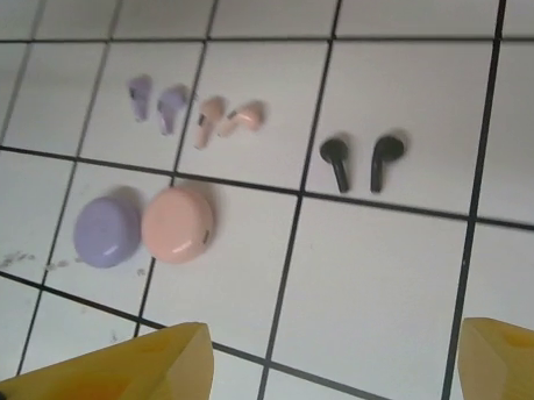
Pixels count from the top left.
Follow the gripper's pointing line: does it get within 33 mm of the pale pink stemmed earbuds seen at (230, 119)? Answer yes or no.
No
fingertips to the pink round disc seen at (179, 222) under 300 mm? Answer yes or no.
Yes
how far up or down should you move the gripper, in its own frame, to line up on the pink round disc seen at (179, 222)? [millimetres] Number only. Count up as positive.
-82
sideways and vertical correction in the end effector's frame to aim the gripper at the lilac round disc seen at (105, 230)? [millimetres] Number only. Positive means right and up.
-150, -99
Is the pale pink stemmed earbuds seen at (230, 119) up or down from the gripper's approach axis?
down
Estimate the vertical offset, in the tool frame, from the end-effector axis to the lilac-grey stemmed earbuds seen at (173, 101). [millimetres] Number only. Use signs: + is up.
-26
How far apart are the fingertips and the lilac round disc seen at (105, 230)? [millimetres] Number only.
262
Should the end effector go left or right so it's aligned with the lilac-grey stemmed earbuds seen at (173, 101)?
left
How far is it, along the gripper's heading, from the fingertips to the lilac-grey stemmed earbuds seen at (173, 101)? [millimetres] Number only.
245
